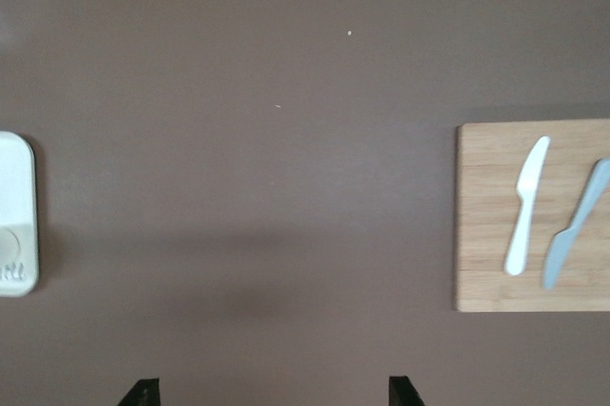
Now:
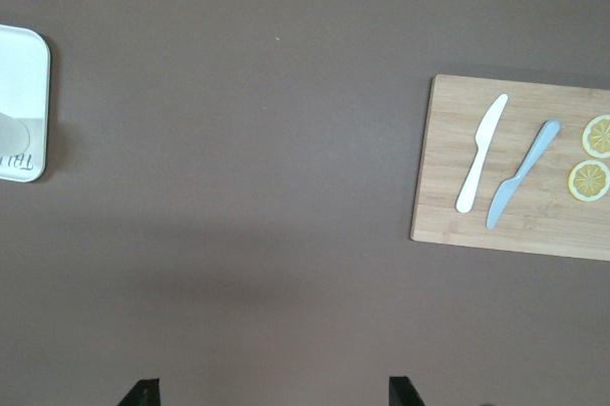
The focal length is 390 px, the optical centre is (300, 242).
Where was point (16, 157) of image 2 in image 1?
[7, 268]
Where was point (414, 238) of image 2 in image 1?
[460, 308]
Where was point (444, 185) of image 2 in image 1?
[488, 246]
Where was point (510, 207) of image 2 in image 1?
[568, 261]
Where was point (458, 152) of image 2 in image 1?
[499, 208]
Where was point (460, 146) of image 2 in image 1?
[500, 201]
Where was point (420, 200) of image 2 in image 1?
[462, 266]
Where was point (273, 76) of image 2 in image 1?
[278, 147]
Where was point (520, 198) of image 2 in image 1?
[579, 251]
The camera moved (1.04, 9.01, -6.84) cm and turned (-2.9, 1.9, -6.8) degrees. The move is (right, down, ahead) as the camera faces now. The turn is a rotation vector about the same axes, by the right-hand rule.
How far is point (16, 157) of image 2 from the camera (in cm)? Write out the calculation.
Match in image 1: (7, 268)
Lens distortion: small
Without the rotation = (7, 268) rotated by (2.9, -1.9, 6.8) degrees = (-14, 212)
Shift in y = 212 - 157 = 55 px
Pixels from centre = 212 - 242 = -30 px
Depth = (focal length * move down - pixels from centre * move ahead) / shift = (390 * 9.01 - (-30) * (-6.84)) / 55 = (3513.9 - 205.2) / 55 = 3308.7 / 55 = 60.2 cm
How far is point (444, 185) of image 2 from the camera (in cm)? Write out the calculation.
Match in image 1: (488, 246)
Lens distortion: small
Without the rotation = (488, 246) rotated by (2.9, -1.9, 6.8) degrees = (472, 248)
Shift in y = 248 - 185 = 63 px
Pixels from centre = 248 - 242 = 6 px
Depth = (focal length * move down - pixels from centre * move ahead) / shift = (390 * 9.01 - 6 * (-6.84)) / 63 = (3513.9 - (-41.04)) / 63 = 3554.94 / 63 = 56.4 cm
